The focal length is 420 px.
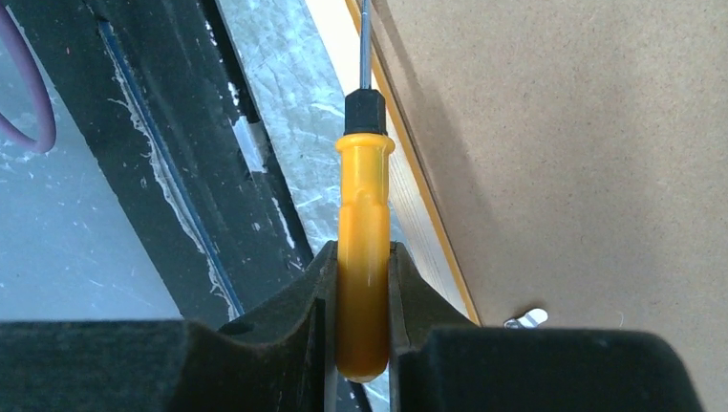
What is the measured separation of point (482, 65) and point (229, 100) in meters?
0.124

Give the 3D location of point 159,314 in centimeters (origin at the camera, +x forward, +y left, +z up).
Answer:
(31.3, 15.1, -8.0)

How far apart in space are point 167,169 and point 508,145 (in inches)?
7.31

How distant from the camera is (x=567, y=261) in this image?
0.166 metres

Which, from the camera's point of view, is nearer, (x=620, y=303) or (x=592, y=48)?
(x=592, y=48)

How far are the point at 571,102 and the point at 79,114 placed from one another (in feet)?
0.850

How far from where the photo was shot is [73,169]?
10.70 inches

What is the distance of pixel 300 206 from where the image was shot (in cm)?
22.0

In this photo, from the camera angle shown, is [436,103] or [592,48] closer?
[592,48]

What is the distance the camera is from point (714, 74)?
0.120 m

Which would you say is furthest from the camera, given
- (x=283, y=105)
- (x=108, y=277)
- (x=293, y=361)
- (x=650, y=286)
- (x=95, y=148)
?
(x=108, y=277)

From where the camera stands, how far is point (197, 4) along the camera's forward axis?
0.187 metres

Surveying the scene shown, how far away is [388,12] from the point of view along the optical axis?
0.150 m

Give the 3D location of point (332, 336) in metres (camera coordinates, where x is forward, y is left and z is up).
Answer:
(0.106, 0.008, -0.033)

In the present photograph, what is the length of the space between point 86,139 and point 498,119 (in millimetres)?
238

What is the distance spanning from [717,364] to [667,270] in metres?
0.050

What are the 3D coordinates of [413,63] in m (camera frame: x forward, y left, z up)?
(0.155, -0.019, 0.054)

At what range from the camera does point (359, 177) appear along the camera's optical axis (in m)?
0.127

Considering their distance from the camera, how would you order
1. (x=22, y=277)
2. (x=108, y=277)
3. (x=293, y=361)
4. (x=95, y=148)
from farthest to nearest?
(x=22, y=277)
(x=108, y=277)
(x=95, y=148)
(x=293, y=361)

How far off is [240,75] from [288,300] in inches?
5.54

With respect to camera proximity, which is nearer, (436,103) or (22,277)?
(436,103)

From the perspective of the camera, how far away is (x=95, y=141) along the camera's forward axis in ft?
0.819

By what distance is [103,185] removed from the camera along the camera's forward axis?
26.8 centimetres
